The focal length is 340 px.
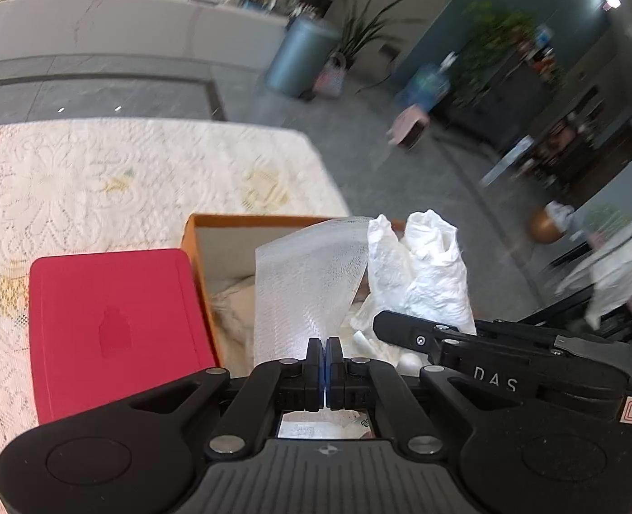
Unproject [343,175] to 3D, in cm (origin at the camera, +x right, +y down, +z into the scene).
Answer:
(10.9, -33.0, 133.8)

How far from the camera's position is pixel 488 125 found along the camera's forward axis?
2.505 metres

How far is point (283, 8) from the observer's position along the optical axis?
1366 mm

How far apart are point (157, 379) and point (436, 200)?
1653 millimetres

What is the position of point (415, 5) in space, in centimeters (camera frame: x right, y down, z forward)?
(61.1, -161.2, 163.8)

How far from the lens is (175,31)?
116.0 centimetres

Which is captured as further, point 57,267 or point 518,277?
point 518,277

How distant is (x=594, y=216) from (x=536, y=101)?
127.3 centimetres

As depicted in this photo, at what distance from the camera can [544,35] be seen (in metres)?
1.869

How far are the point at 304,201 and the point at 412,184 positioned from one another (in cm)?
125.2

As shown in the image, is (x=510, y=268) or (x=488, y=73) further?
(x=488, y=73)

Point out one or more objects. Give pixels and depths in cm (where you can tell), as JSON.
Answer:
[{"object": "red lid", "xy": [113, 325], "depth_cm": 15.6}, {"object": "thin see-through plastic sheet", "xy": [308, 288]}, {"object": "lacy rug", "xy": [101, 182], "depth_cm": 32.6}]

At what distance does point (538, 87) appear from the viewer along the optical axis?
2.199 meters

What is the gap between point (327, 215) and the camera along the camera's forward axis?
0.473 m

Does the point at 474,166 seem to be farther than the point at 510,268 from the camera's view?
Yes

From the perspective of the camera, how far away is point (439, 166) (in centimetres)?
190.3

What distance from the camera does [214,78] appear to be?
1326mm

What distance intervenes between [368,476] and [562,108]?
4529 millimetres
